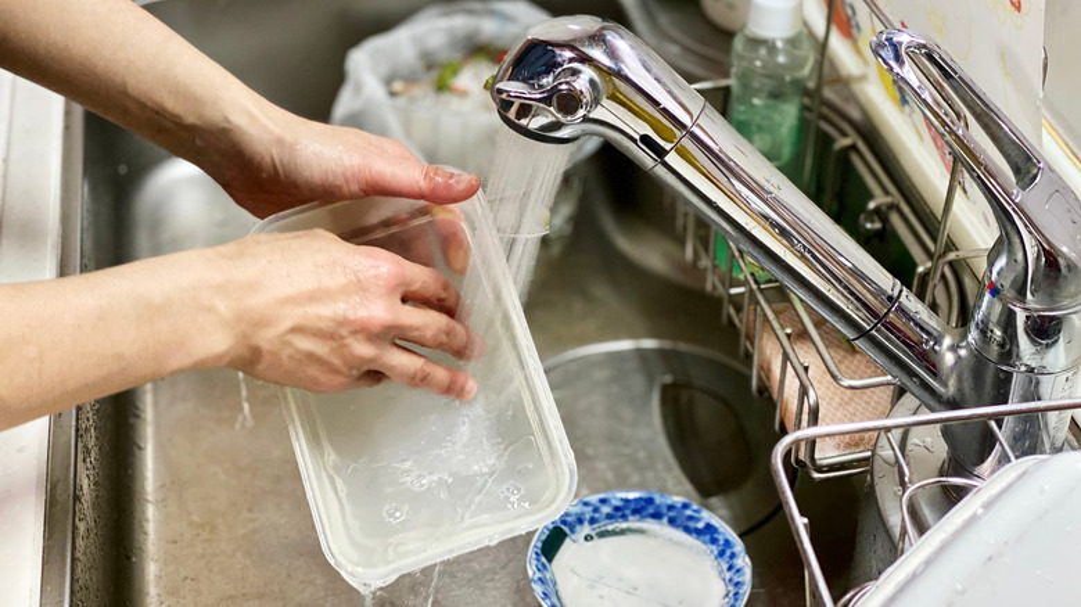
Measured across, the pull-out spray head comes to 6 centimetres.
